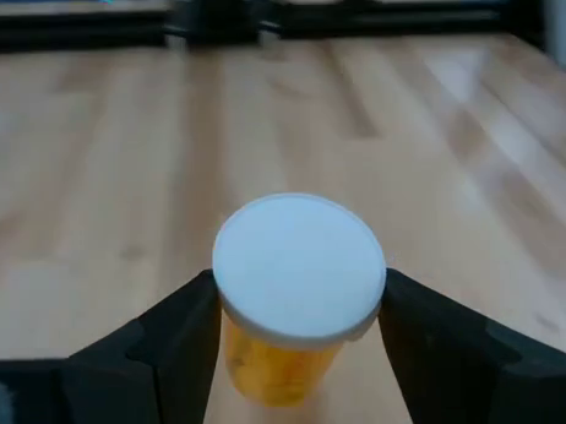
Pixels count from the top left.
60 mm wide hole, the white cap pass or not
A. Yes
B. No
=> A. Yes
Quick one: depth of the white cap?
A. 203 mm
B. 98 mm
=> B. 98 mm
